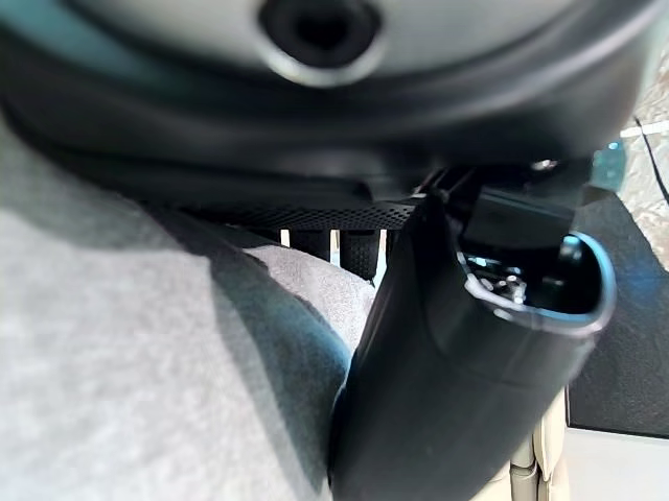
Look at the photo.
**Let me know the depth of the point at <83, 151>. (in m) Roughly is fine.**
Looks like 0.05 meters.

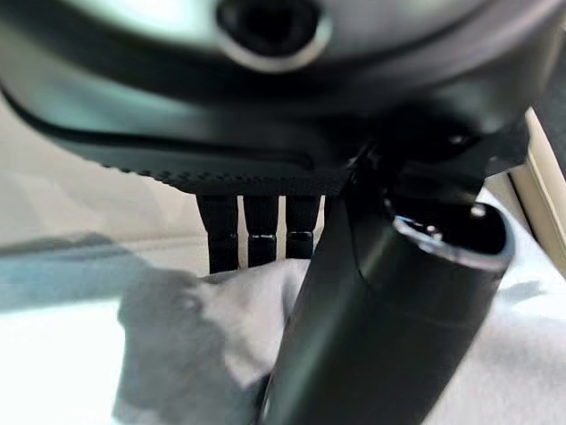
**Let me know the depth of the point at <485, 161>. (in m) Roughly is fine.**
Looks like 0.06 meters.

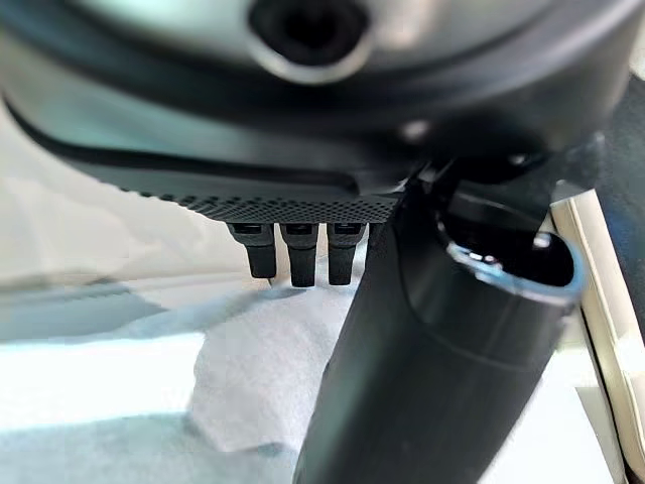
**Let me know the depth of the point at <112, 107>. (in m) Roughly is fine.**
Looks like 0.04 meters.

